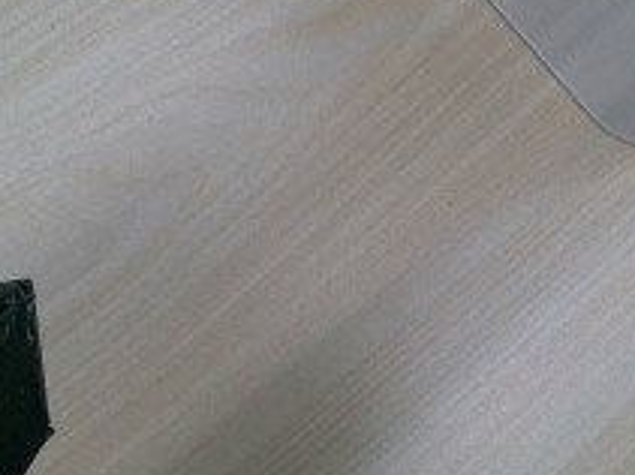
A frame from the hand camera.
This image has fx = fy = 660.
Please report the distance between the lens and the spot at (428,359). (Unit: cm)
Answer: About 18 centimetres.
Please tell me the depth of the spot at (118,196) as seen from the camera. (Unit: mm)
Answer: About 180 millimetres.
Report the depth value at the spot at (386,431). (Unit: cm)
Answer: About 17 centimetres.
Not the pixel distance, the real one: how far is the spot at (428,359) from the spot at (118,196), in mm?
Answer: About 97 millimetres.
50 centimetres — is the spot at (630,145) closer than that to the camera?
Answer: Yes.
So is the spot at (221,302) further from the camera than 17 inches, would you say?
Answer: No.
